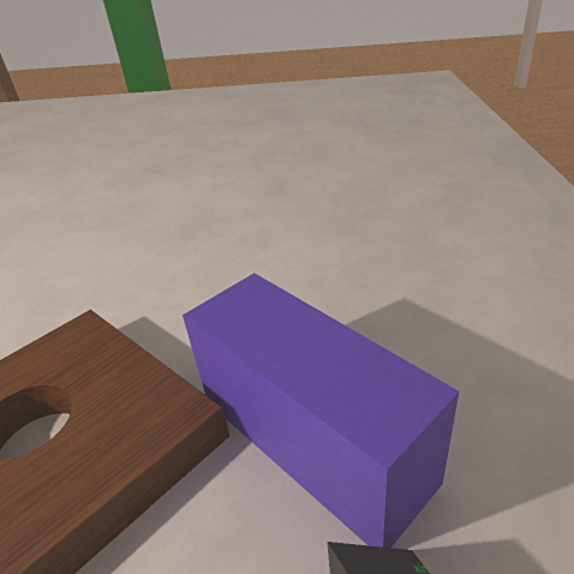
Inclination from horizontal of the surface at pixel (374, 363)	0 deg
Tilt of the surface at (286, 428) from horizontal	90 deg
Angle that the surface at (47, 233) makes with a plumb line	90 deg
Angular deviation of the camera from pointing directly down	53 deg
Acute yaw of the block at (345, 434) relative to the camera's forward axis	39 deg
